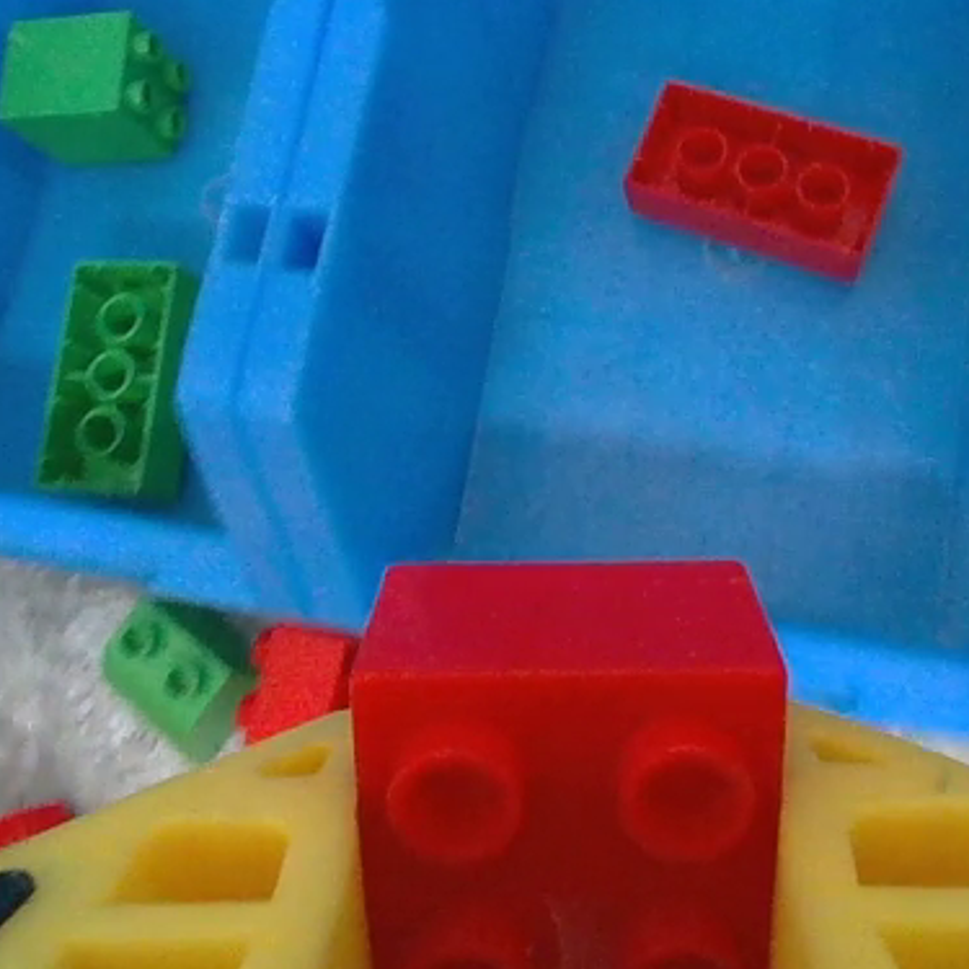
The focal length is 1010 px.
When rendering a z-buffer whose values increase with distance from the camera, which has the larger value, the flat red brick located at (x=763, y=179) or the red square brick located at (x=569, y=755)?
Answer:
the flat red brick
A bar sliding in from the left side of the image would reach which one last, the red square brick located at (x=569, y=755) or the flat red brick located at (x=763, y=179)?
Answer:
the flat red brick
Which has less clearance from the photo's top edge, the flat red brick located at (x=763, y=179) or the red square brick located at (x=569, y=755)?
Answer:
the flat red brick
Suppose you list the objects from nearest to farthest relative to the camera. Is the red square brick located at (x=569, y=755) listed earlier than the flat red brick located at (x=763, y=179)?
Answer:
yes
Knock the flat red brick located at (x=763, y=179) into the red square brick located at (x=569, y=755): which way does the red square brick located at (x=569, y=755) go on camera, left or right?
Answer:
left
